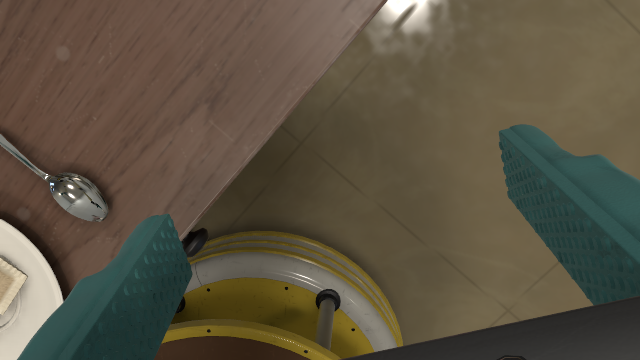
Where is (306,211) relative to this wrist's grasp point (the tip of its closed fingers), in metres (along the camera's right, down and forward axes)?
(-0.035, 0.060, 1.057)

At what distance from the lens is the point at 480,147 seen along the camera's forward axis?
1.18 m

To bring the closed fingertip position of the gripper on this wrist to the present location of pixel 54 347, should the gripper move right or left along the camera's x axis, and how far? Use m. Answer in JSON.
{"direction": "left", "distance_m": 0.062}

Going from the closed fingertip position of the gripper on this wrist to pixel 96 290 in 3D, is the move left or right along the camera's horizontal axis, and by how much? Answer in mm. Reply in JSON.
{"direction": "left", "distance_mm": 62}

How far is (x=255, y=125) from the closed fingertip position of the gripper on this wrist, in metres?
0.21

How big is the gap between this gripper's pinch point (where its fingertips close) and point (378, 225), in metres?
1.06

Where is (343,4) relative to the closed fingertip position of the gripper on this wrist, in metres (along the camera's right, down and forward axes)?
(0.009, -0.119, 0.172)

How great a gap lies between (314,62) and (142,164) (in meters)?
0.14

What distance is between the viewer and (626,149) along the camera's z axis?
1.16m

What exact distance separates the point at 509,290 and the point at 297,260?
50.1 centimetres

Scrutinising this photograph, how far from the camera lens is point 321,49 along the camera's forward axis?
0.37 meters

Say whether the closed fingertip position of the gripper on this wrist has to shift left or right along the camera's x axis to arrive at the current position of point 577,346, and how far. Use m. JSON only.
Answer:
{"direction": "right", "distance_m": 0.024}

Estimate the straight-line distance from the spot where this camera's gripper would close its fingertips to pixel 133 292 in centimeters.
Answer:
6.9

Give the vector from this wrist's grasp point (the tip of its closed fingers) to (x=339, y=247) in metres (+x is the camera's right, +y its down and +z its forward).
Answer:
(0.037, 0.141, 1.073)

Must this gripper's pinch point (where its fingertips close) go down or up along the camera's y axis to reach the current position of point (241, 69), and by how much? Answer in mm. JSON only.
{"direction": "up", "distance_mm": 81}

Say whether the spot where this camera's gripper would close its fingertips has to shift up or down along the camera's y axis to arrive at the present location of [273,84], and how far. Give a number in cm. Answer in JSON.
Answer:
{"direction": "up", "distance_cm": 7.1}

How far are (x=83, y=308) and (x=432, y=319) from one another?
1.23m

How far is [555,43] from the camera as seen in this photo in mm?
1111

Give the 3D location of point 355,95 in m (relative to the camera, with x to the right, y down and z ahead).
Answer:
(0.073, -0.174, 1.168)

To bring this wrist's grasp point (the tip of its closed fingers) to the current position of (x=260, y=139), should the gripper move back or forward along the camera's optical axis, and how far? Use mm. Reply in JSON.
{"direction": "forward", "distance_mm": 199}
